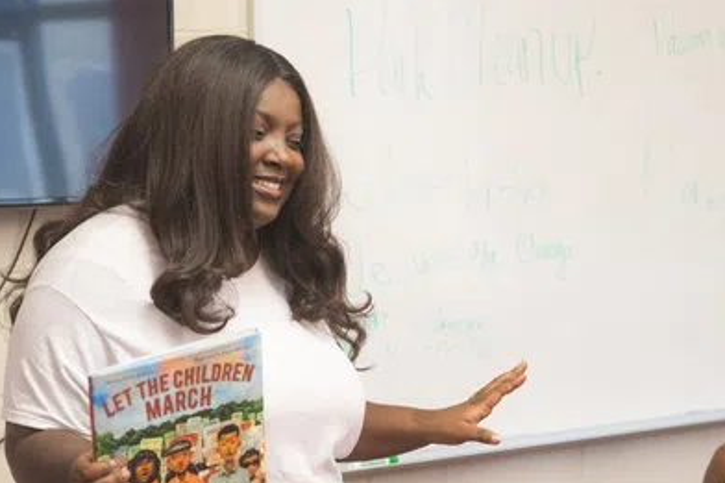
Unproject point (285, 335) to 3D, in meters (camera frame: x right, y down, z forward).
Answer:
(-0.09, 0.11, 1.70)

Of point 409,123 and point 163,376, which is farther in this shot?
point 409,123

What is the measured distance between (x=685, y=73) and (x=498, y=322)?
0.65 meters

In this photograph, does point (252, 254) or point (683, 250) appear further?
point (683, 250)

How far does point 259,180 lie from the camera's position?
1.71 meters

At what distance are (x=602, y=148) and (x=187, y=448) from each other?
1.51 m

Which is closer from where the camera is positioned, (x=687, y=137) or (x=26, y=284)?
(x=26, y=284)

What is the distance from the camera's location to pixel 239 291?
5.60 feet

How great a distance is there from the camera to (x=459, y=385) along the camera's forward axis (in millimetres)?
2634

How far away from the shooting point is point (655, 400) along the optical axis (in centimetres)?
289

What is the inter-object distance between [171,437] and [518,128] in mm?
1373

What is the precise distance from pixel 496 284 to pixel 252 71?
43.1 inches

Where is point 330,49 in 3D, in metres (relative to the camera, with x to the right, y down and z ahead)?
(-0.05, -0.32, 2.48)

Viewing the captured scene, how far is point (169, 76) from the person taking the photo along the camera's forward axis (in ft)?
5.52

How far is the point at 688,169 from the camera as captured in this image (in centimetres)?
291

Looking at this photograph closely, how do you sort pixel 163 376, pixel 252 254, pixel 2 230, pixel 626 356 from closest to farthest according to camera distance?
1. pixel 163 376
2. pixel 252 254
3. pixel 2 230
4. pixel 626 356

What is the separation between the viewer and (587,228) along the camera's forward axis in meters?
2.78

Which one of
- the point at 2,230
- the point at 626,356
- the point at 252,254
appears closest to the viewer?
the point at 252,254

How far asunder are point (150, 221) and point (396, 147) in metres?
0.98

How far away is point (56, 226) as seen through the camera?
170 cm

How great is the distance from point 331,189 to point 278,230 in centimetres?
10

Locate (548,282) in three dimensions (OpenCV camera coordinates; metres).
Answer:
(0.35, 0.08, 2.74)

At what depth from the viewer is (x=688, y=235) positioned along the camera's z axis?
9.56ft
